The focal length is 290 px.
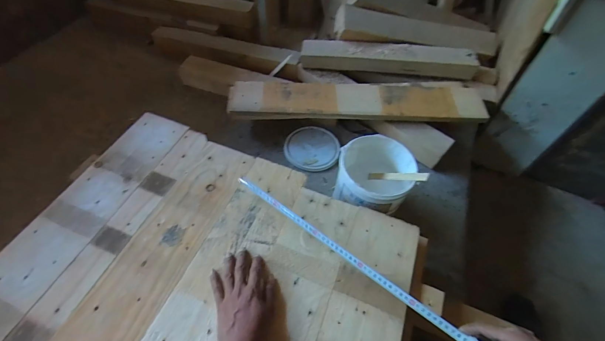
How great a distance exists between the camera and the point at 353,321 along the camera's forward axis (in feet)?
1.649

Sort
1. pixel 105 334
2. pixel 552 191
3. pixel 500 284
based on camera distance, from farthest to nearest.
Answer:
pixel 552 191 > pixel 500 284 > pixel 105 334

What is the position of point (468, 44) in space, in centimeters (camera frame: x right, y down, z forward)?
(65.4, -49.7, 114.4)

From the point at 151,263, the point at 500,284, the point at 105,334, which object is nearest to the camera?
the point at 105,334

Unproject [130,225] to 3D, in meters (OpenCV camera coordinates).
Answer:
(-0.349, 0.110, 0.588)

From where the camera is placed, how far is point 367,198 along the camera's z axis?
0.661 m

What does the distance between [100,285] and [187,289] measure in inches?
6.14

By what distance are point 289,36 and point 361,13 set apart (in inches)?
19.54

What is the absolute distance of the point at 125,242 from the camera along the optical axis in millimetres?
569

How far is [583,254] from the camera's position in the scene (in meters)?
1.112

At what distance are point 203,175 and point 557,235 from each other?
4.425 ft

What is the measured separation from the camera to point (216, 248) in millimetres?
567

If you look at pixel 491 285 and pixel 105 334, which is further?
pixel 491 285

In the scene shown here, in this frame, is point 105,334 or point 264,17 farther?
point 264,17

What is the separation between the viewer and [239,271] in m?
0.512

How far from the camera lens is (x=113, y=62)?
3.756 ft

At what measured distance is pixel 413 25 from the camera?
107.0 cm

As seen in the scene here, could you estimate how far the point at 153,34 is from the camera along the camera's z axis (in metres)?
1.266

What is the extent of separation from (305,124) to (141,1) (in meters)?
1.011

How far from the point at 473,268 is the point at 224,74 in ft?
3.769

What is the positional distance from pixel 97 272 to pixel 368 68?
96.5 cm

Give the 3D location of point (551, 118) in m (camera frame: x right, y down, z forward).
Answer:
(0.859, -0.178, 1.001)
